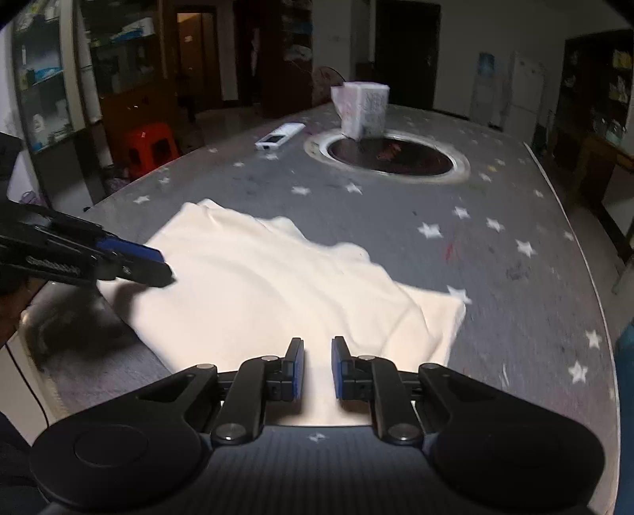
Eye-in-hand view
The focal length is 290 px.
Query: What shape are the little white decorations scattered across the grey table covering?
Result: They are shaped like five-pointed stars.
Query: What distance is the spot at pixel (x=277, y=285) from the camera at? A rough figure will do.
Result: 21 cm
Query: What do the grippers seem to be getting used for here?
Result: Handling or folding a cloth
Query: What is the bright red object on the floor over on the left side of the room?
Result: A plastic stool
